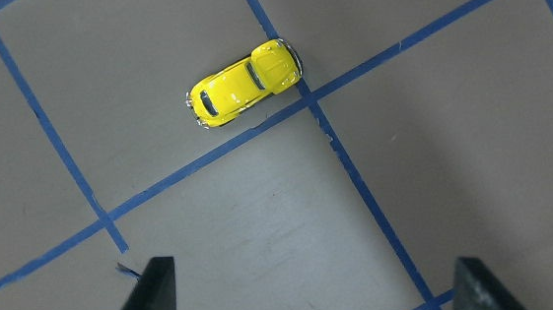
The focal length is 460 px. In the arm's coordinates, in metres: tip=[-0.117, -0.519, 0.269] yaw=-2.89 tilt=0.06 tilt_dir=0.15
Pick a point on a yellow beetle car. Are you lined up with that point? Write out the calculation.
Yellow beetle car: pixel (265, 73)
Going straight down, the gripper lands at: (305, 137)
Gap right in the picture ≈ -0.034 m
Gap up in the picture ≈ 0.060 m
Picture right, in the arm's axes = (cos(yaw), sin(yaw)) = (cos(-2.89), sin(-2.89)) = (-0.969, -0.249)
Picture up, in the arm's axes = (-sin(yaw), cos(yaw)) = (0.249, -0.969)
Move = gap right · picture right + gap up · picture up = -0.034 · (-0.969, -0.249) + 0.060 · (0.249, -0.969) = (0.048, -0.050) m
New position = tip + move = (-0.117, -0.519) + (0.048, -0.050) = (-0.069, -0.569) m
Length of the move = √(0.048² + (-0.050)²) = 0.069 m
Lined up (within 0.02 m)? 0.069 ≥ 0.02, so no
